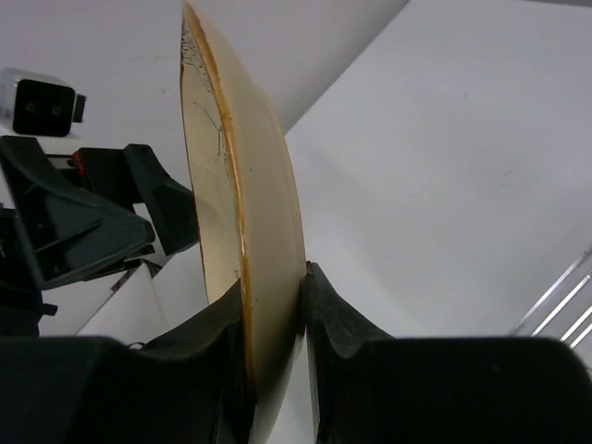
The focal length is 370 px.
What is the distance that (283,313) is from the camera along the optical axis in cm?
11.1

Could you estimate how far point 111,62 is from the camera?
497 millimetres

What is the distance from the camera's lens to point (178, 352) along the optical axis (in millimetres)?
63

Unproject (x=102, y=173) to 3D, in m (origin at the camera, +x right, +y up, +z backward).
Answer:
(-0.155, 0.041, -0.288)

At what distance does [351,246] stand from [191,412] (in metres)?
0.397

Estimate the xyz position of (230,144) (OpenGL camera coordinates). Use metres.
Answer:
(-0.017, 0.021, -0.095)

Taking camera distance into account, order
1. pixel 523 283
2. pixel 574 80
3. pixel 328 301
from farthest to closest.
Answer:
pixel 574 80
pixel 523 283
pixel 328 301

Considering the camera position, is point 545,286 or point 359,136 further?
point 359,136

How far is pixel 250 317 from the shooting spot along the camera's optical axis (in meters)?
0.094

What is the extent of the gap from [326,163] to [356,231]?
13.6 centimetres

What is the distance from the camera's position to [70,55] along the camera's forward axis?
1.552 ft

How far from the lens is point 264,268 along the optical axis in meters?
0.101

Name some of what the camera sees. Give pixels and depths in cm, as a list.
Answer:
- plate (242, 185): 9.5 cm

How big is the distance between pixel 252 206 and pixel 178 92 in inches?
20.73

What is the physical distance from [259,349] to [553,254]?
1.072 ft

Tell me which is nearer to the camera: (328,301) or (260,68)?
(328,301)

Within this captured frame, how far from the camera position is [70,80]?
0.486 m

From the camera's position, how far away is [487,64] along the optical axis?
17.98 inches
